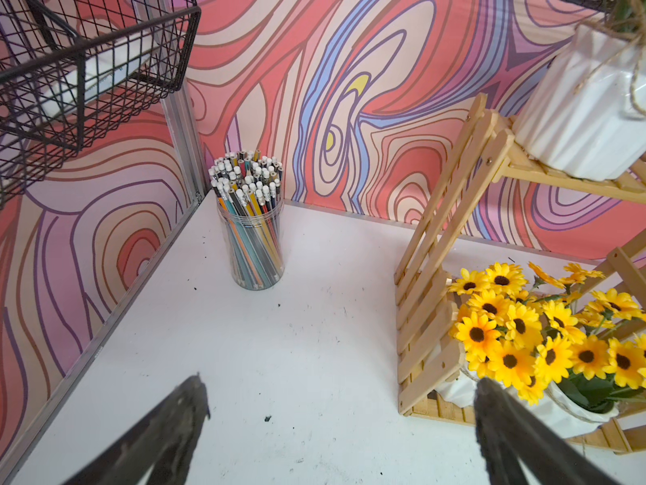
> Depth-wise, which is further back, the point at (619, 108) or the point at (333, 52)?
the point at (333, 52)
> the depth at the point at (423, 119)?
45.6 cm
> distance from camera to the point at (575, 139)?
19.8 cm
> Please report how much more distance separates the camera from the point at (290, 274) than from the point at (13, 270).
16.2 cm
> Say the depth of the point at (203, 269).
45.0 cm
